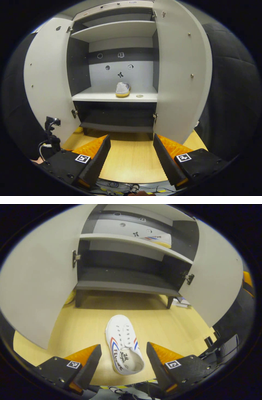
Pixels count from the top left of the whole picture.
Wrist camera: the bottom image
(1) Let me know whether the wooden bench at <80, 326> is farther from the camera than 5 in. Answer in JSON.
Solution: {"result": true}
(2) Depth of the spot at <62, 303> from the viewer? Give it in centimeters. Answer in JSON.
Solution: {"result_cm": 16.5}
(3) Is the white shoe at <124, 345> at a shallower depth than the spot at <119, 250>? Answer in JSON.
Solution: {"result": true}
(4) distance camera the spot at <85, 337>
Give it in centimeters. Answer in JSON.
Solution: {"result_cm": 23.5}
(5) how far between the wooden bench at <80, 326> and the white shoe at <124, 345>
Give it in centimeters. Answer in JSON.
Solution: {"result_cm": 17.3}
